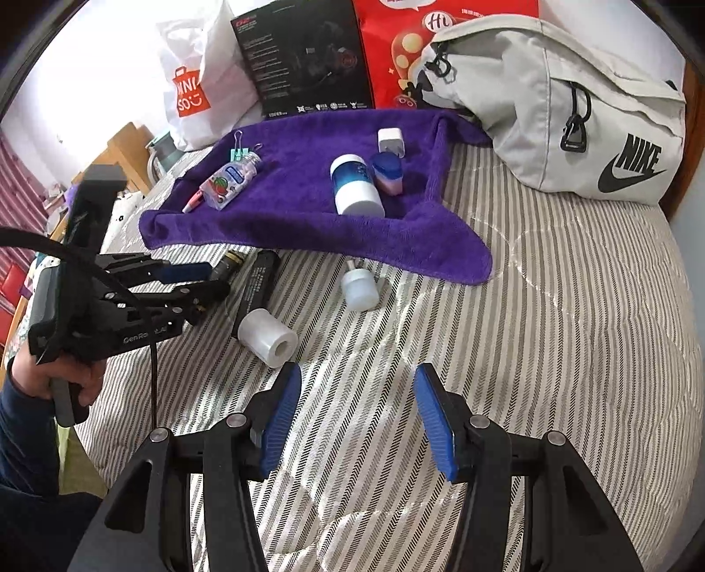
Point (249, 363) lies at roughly 18.3 cm from the camera.
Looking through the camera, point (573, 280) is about 16.7 cm away.
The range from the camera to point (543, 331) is 15.5 cm.
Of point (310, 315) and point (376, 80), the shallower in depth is point (310, 315).
